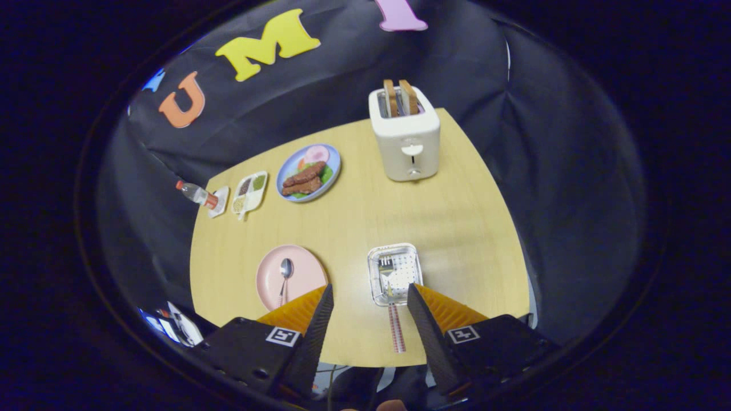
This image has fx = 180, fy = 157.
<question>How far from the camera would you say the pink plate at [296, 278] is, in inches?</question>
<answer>14.3in</answer>
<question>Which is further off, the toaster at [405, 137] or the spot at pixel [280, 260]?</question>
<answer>the spot at pixel [280, 260]</answer>
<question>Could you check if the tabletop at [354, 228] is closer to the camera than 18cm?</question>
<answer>no</answer>
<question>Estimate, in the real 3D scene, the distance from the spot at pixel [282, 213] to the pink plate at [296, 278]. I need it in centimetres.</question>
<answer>20.4cm</answer>
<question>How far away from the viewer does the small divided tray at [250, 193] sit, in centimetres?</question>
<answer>50.3cm</answer>
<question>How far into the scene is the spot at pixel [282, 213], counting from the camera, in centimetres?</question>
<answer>46.0cm</answer>
